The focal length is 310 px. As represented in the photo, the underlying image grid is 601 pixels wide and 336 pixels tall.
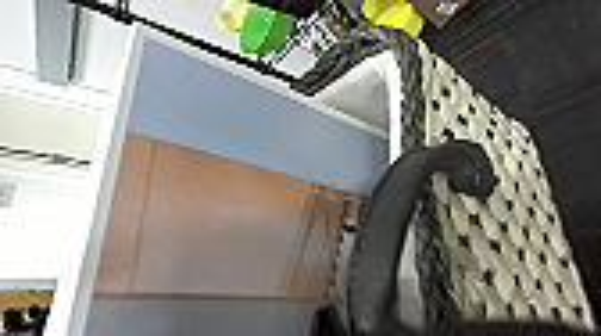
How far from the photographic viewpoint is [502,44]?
886 mm

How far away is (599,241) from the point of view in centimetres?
65.8

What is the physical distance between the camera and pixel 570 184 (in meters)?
0.713

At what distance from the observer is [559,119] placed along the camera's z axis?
752 mm

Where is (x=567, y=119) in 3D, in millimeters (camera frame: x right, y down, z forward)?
(657, -122, 740)

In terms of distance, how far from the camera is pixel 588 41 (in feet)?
2.384

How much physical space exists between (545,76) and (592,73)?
89 mm

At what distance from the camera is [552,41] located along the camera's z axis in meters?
0.785

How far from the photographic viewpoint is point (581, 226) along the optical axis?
0.685 metres

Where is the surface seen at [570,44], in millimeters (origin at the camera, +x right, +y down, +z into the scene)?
(679, -308, 755)

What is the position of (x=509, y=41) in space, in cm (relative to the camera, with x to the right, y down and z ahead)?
(61.2, -36.5, 87.1)

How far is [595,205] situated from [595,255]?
0.107m

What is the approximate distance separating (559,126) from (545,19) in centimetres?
29.2

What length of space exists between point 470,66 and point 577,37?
0.252 metres

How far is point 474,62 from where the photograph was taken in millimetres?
948

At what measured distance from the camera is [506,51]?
0.876 meters
